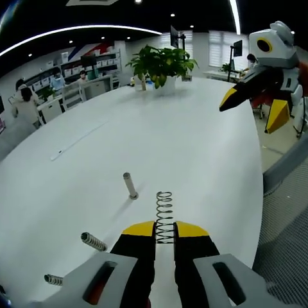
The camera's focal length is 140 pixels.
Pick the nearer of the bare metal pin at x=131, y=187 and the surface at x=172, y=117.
The bare metal pin at x=131, y=187.

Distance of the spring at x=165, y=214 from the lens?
Approx. 209 millimeters.

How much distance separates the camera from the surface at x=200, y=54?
Approx. 4129 millimeters.

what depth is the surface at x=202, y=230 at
Approx. 80 millimeters.

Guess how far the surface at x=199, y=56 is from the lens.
Approx. 4202 millimeters.

